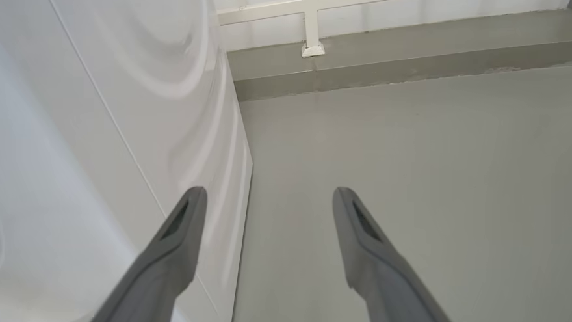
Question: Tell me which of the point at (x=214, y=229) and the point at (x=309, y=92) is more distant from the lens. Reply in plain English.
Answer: The point at (x=309, y=92), I'd say.

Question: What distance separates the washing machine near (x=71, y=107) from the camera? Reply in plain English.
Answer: It's about 19 cm away.

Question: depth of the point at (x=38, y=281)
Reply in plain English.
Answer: The camera is 28 cm from the point at (x=38, y=281).

